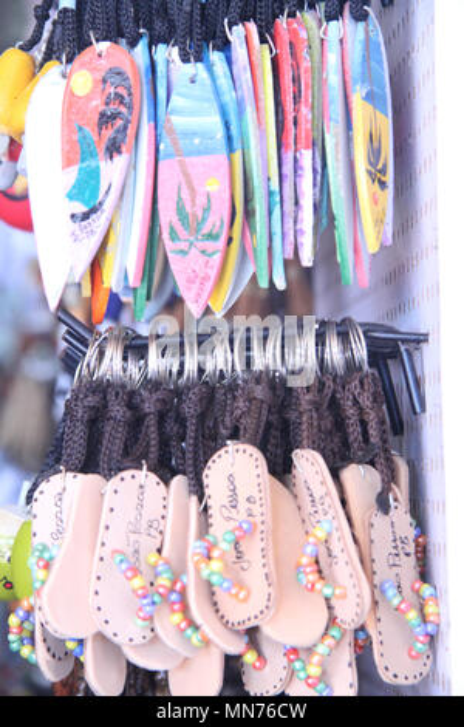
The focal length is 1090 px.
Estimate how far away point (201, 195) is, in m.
0.354
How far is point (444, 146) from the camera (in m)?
0.351
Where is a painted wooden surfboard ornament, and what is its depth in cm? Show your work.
Position in the image: (337, 147)
Endpoints: (331, 20), (347, 283)
Span in pixels = sqrt((347 - 331)^2 + (283 - 20)^2) = 263 px
Real span: about 8.7 cm
Distance from the camera = focal length * real span / span in pixels = 1090 * 8.7 / 263 = 36.1 cm
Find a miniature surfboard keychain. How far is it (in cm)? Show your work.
Position in the image: (195, 186)
Endpoints: (183, 10), (195, 316)
Span in pixels = sqrt((195 - 183)^2 + (316 - 10)^2) = 306 px
Real span: about 10.0 cm
Distance from the camera = focal length * real span / span in pixels = 1090 * 10.0 / 306 = 35.6 cm
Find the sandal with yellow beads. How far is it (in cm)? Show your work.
Position in the image: (387, 568)
Endpoints: (367, 466), (407, 684)
Span in pixels = sqrt((407 - 367)^2 + (684 - 466)^2) = 222 px
Real span: about 7.1 cm
Distance from the camera = focal length * real span / span in pixels = 1090 * 7.1 / 222 = 34.9 cm
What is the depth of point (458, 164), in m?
0.351
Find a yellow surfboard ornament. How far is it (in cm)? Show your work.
Position in the image: (371, 132)
Endpoints: (368, 17), (375, 249)
Span in pixels = sqrt((375 - 368)^2 + (249 - 17)^2) = 232 px
Real span: about 7.7 cm
Distance from the camera = focal length * real span / span in pixels = 1090 * 7.7 / 232 = 36.2 cm
